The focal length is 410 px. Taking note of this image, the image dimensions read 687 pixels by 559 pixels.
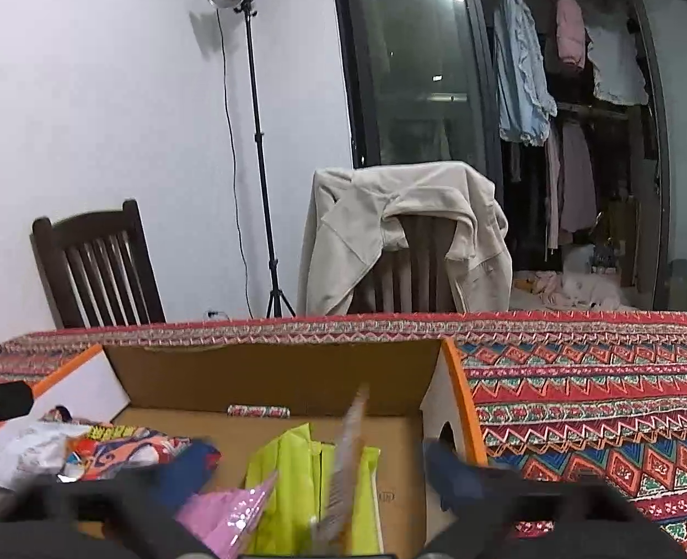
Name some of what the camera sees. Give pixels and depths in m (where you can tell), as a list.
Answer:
- thin packet (344, 473)
- green packets (295, 484): 0.206 m

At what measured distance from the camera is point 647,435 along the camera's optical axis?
0.250m

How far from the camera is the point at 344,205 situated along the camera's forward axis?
108.0 cm

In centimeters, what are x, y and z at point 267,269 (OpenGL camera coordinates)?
(-33.7, 4.7, -180.5)

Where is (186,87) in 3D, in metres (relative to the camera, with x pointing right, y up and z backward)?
(-0.588, 0.773, -1.394)

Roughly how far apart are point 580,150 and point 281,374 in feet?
10.727

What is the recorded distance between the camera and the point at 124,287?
3.287ft

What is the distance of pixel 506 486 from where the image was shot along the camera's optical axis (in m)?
0.076

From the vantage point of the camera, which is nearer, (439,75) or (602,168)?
(439,75)

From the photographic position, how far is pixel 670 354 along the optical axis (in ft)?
1.255

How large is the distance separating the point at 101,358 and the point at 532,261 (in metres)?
3.242

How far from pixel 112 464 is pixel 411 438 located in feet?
0.723

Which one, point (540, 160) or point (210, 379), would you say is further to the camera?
point (540, 160)

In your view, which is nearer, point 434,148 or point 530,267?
point 434,148

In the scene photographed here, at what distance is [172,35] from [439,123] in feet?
4.090

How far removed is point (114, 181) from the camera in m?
1.010

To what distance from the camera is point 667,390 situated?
30.9cm

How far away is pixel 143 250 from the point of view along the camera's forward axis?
3.543 ft
